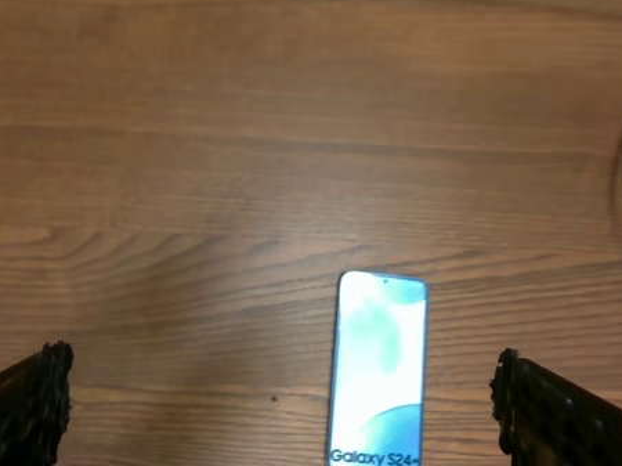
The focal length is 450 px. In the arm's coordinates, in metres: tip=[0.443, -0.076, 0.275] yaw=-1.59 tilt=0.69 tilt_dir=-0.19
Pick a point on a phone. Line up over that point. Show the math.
Phone: at (376, 408)
Where the gripper would land: (239, 333)
Error right in the image ≈ 0.110 m
Error up in the image ≈ -0.058 m
Image right, in the arm's axes = (cos(yaw), sin(yaw)) = (cos(-1.59), sin(-1.59)) = (-0.019, -1.000)
Image up, in the arm's axes = (-sin(yaw), cos(yaw)) = (1.000, -0.019)
Move = error right · image right + error up · image up = 0.110 · (-0.019, -1.000) + (-0.058) · (1.000, -0.019) = (-0.060, -0.109) m
Goal = tip + move = (0.443, -0.076) + (-0.060, -0.109) = (0.383, -0.185) m
Distance to move = √((-0.060)² + (-0.109)²) = 0.124 m
Already lined up (within 0.02 m)? 0.124 ≥ 0.02, so no
